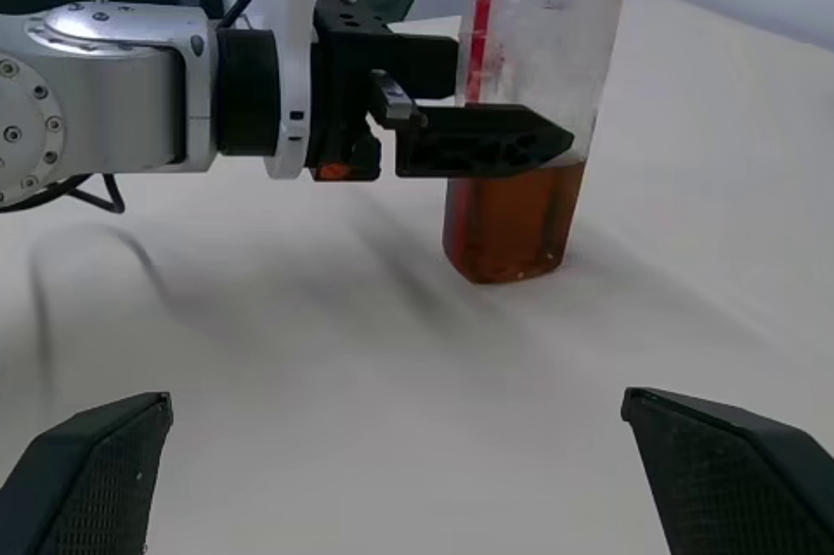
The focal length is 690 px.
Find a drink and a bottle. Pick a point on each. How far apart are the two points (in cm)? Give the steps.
Drink: at (507, 228), depth ≈ 32.1 cm
Bottle: at (538, 35), depth ≈ 26.0 cm
Difference across the image ≈ 6.4 cm
Depth difference = 32.1 - 26.0 = 6.1 cm
Straight-line distance = sqrt(difference across the image^2 + depth difference^2) = sqrt(6.4^2 + 6.1^2) = 8.8 cm
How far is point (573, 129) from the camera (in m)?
0.294
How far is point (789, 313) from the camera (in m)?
0.307
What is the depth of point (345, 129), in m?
0.279
